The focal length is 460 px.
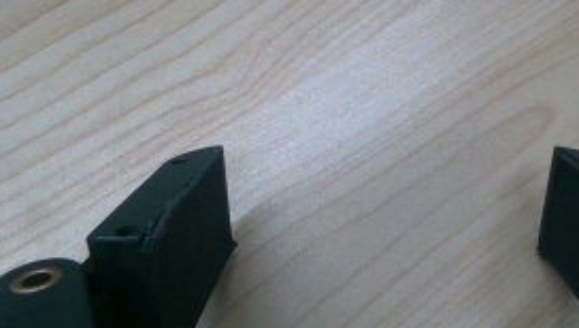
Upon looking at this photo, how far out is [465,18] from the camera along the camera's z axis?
0.130 meters

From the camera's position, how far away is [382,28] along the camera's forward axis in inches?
5.18

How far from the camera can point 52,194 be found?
4.64 inches

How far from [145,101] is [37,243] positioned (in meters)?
0.043

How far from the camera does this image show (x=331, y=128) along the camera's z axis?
0.118m

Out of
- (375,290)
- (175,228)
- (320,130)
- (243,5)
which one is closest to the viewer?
(175,228)

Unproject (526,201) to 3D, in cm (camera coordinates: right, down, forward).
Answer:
(5.6, 0.9, 10.2)

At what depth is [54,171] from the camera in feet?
0.397

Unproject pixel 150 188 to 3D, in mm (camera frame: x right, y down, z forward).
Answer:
(-22, 4, 79)

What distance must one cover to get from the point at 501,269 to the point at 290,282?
0.152 feet

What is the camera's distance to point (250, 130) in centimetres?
12.0

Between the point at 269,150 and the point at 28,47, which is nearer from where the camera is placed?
the point at 269,150

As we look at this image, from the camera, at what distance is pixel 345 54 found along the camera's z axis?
0.128 meters

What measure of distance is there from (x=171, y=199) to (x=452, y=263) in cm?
6.1

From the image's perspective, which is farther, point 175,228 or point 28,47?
point 28,47

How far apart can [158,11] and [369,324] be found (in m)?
0.108

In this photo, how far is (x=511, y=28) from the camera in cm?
12.6

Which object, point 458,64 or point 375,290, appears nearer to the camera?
point 375,290

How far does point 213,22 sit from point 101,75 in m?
0.034

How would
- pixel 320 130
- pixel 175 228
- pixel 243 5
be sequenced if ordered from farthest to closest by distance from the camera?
pixel 243 5
pixel 320 130
pixel 175 228

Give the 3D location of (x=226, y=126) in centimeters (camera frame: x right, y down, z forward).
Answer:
(-1.6, -0.9, 12.1)

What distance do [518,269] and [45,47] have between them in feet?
0.455

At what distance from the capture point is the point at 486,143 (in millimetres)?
110
